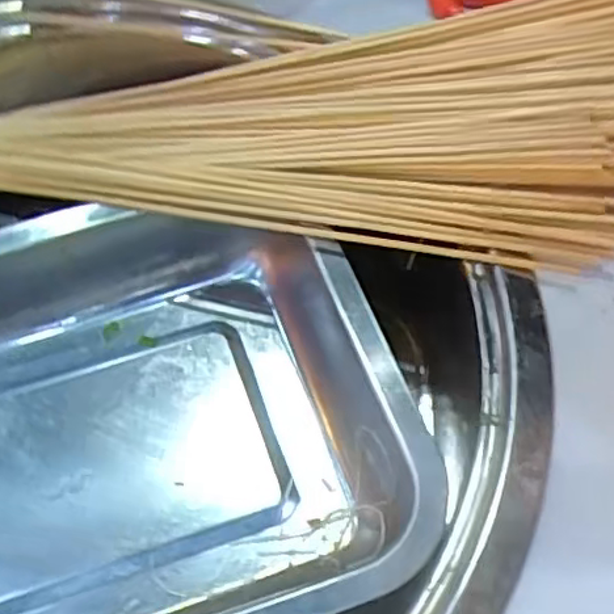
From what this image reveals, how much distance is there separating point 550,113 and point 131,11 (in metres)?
0.208

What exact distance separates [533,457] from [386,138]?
0.465 ft

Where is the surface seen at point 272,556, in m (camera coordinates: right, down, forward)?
(-0.013, 0.096, 0.285)

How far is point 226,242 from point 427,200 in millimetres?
90

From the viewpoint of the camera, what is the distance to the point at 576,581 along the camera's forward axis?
0.234 metres

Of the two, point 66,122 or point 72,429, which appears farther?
point 66,122

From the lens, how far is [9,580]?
284 mm

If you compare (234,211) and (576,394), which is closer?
(576,394)

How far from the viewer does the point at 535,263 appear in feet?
0.973

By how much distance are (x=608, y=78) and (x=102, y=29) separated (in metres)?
0.235

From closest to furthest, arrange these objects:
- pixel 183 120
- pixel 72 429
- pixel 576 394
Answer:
pixel 576 394 → pixel 72 429 → pixel 183 120

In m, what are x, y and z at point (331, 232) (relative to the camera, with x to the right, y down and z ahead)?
(0.010, -0.029, 0.309)

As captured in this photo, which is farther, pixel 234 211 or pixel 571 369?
pixel 234 211

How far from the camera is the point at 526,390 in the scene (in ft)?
0.884

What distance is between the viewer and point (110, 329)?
0.341m

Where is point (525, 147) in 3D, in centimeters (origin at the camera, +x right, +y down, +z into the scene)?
(8.4, -6.1, 29.9)

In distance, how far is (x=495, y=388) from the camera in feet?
0.907

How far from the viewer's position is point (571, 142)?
294 mm

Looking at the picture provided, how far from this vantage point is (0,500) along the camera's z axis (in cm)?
30.0

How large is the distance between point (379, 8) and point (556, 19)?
0.104 m

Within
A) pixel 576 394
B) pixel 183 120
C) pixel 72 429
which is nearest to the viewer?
pixel 576 394

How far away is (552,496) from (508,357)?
0.054 m

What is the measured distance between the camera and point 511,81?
1.025 feet
